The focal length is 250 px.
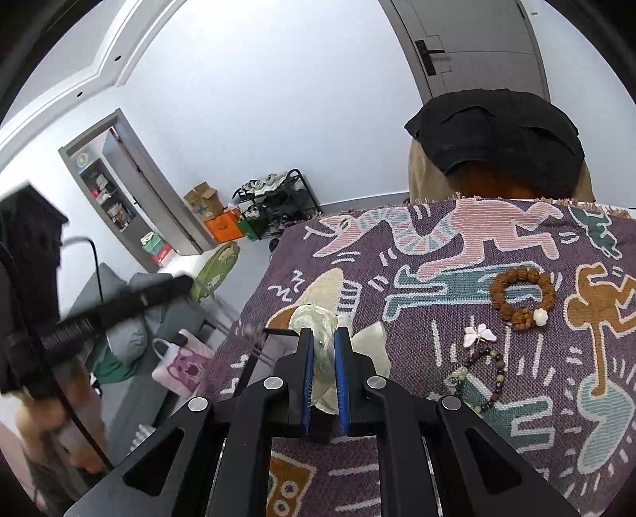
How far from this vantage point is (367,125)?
54.47 inches

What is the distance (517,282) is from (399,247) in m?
0.196

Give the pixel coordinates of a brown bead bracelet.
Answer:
[521, 296]

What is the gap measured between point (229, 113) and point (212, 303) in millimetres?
1563

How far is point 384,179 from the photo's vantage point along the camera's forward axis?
166.9cm

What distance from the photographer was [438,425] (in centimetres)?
5.9

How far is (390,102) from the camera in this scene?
1.204m

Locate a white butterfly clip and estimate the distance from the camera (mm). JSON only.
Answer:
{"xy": [480, 333], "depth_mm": 227}

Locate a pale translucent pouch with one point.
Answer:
[318,318]

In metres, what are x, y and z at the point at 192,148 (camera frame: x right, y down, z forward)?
(-1.242, -1.195, 1.881)

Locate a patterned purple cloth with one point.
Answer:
[516,397]

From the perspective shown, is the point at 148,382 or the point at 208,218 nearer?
the point at 148,382

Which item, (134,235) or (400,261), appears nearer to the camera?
(400,261)

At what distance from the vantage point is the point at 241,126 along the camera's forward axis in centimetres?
161.1

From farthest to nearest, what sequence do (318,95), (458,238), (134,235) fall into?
(134,235)
(318,95)
(458,238)

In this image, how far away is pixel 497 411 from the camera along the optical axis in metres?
0.166

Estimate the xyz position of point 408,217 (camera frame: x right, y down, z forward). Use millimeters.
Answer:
(151, -98, 400)

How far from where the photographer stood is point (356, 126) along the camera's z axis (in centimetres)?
140.6

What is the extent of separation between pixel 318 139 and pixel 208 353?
65.10 inches

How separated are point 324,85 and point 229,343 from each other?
1.580 metres

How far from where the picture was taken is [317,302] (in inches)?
14.76

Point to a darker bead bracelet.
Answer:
(482, 377)
